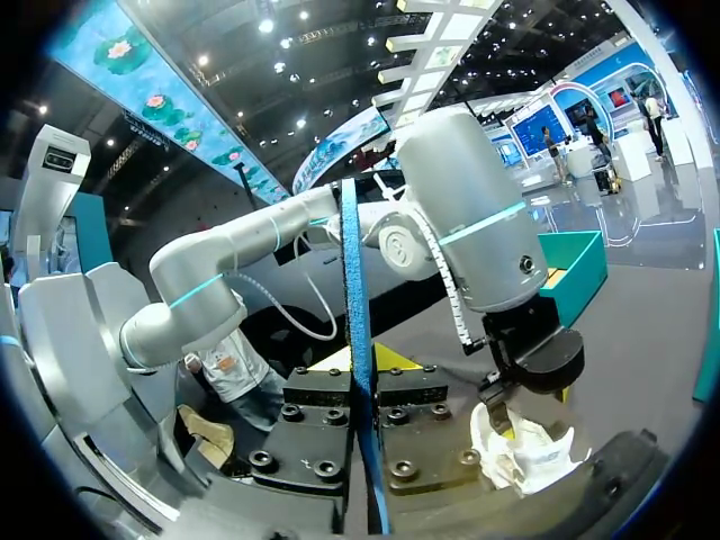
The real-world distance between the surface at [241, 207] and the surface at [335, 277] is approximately 471.1 cm.
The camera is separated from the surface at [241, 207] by 581.7 cm.
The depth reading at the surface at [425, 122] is 18.0 cm.
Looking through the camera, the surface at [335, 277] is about 263.1 cm away.
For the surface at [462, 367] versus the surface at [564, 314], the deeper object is the surface at [462, 367].
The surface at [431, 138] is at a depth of 17.7 cm.
